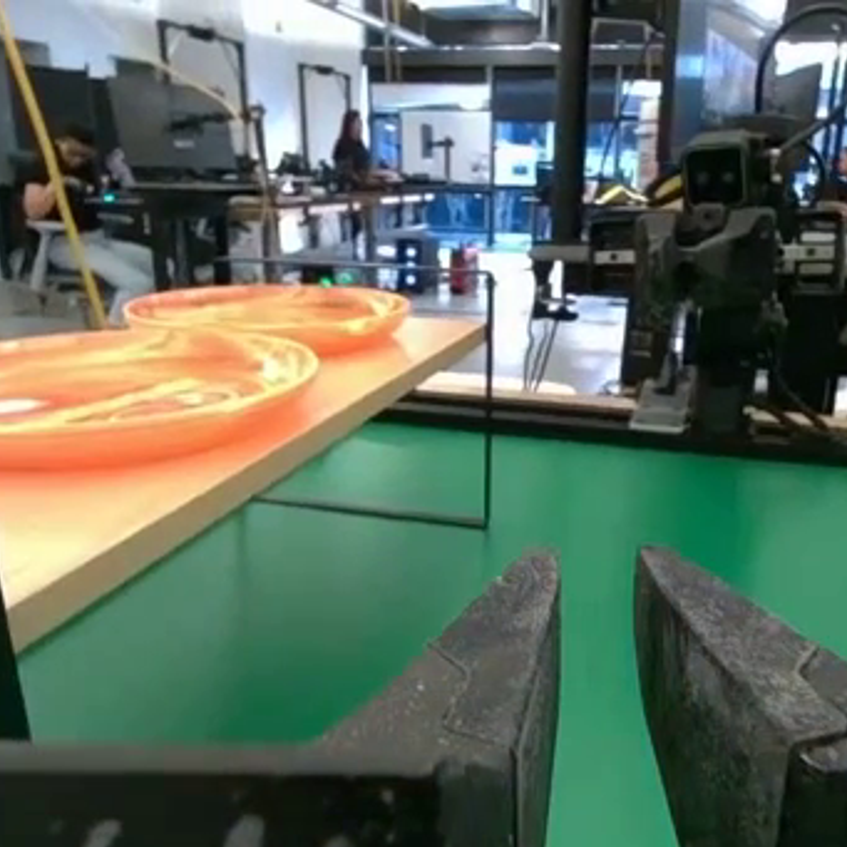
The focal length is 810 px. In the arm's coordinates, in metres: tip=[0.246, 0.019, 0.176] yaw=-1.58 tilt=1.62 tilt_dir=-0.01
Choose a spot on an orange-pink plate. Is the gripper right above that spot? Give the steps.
Orange-pink plate: at (132, 396)
Where the gripper would land: below the picture
Gap right in the picture: about -0.176 m
Gap up in the picture: about 0.229 m
Picture right, in the arm's axes = (cos(yaw), sin(yaw)) = (cos(-1.58), sin(-1.58)) = (-0.009, -1.000)
Picture up, in the arm's axes = (-sin(yaw), cos(yaw)) = (1.000, -0.009)
Move = gap right * picture right + gap up * picture up = -0.176 * (-0.009, -1.000) + 0.229 * (1.000, -0.009) = (0.231, 0.174) m
New position = tip + move = (0.246, 0.019) + (0.231, 0.174) = (0.477, 0.193) m
Distance to move = sqrt(0.231^2 + 0.174^2) = 0.289 m
Lined up (within 0.02 m)? 0.289 >= 0.02, so no
